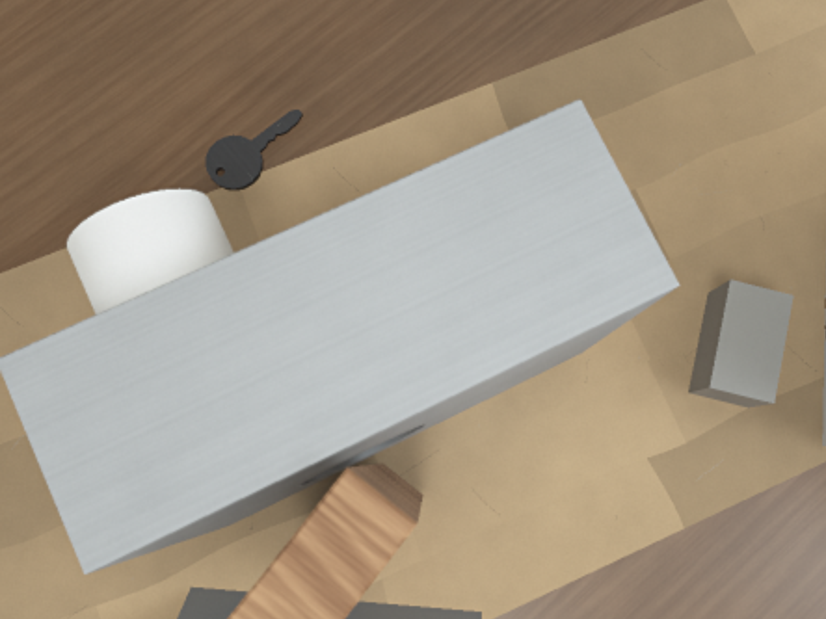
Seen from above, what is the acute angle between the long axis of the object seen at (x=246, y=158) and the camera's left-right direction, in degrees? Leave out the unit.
57
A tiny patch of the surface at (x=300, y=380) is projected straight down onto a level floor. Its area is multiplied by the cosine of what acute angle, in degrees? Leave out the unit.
0
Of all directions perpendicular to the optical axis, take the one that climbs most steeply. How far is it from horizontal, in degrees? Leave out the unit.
11
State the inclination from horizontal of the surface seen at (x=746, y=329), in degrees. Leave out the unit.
0
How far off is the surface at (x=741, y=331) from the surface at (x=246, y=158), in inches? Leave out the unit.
8.8
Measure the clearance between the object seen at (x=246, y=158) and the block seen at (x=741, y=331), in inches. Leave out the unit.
7.8
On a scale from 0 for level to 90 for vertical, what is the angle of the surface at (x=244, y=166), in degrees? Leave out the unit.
0
